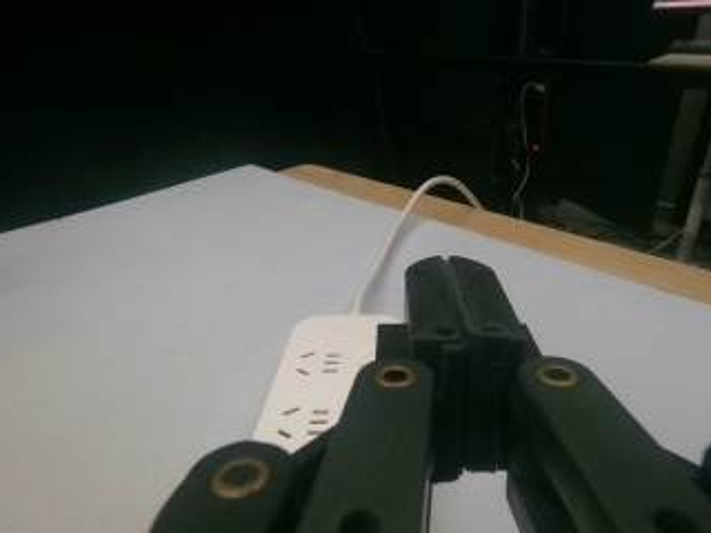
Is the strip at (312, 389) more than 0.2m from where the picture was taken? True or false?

true

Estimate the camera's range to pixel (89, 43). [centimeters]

approx. 88.3cm

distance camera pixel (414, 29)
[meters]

approx. 1.476m

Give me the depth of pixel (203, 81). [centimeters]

approx. 114.4cm

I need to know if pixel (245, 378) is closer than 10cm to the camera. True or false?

false

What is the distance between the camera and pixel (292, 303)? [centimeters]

approx. 38.0cm

